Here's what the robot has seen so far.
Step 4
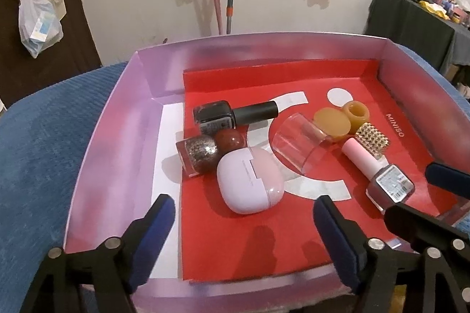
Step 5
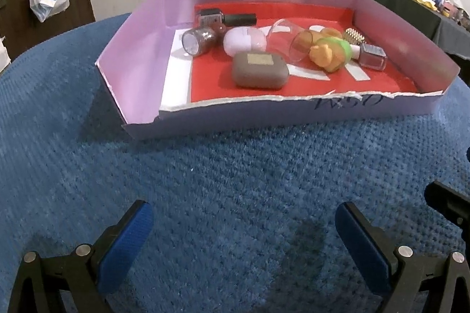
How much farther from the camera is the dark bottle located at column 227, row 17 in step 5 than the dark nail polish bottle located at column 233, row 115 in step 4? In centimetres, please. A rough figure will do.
5 cm

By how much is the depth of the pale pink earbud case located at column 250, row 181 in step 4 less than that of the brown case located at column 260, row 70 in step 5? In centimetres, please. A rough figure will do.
3 cm

